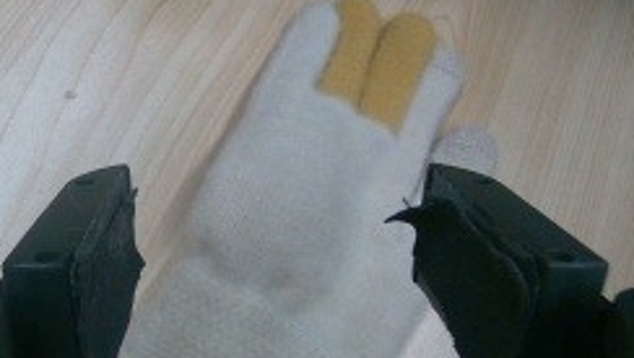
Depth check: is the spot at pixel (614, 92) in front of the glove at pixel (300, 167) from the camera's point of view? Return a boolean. false
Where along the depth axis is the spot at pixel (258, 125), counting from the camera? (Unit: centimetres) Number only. 19.6
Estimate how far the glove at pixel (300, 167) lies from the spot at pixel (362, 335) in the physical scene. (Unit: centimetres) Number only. 6.0
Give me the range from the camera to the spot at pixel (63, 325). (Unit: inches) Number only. 2.9
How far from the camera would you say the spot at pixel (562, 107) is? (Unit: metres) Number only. 0.275
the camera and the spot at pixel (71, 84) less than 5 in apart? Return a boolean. false
